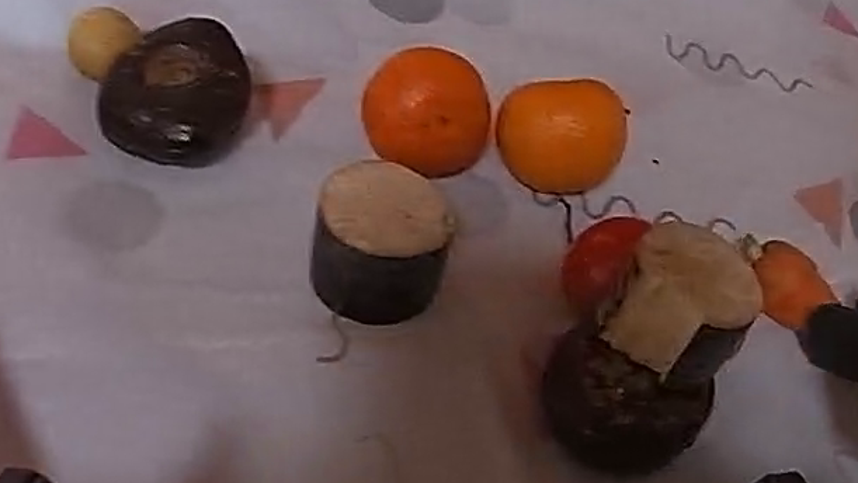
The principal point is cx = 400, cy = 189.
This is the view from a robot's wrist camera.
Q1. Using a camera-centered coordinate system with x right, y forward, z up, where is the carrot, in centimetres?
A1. (11.8, 23.9, -1.6)

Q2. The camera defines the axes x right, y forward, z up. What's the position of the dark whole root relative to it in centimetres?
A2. (-6.6, 24.8, 4.1)

